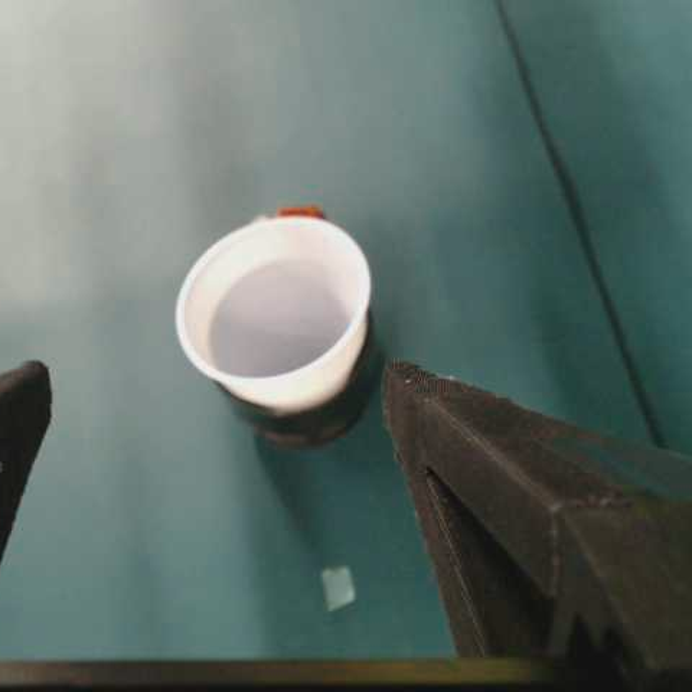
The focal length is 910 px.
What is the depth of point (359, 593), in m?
0.40
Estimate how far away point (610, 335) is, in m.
0.42
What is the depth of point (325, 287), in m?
0.39
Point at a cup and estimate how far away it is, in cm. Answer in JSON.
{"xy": [274, 317], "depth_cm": 40.2}
